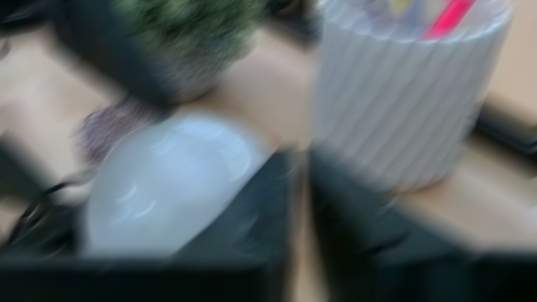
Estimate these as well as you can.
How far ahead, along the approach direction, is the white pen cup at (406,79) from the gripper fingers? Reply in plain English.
Measured along the approach axis, the fingertips are short of the white pen cup at (406,79) by 128 mm.
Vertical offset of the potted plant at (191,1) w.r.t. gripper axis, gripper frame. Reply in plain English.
To line the gripper up with the potted plant at (191,1) in its own frame, it must move 12 mm up.
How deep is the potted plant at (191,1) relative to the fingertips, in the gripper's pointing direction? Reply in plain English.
Measured along the approach axis, the fingertips are short of the potted plant at (191,1) by 232 mm.
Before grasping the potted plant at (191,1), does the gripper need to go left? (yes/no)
yes
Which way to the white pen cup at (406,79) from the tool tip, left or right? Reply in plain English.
Compared with the jaws, the white pen cup at (406,79) is off to the right.
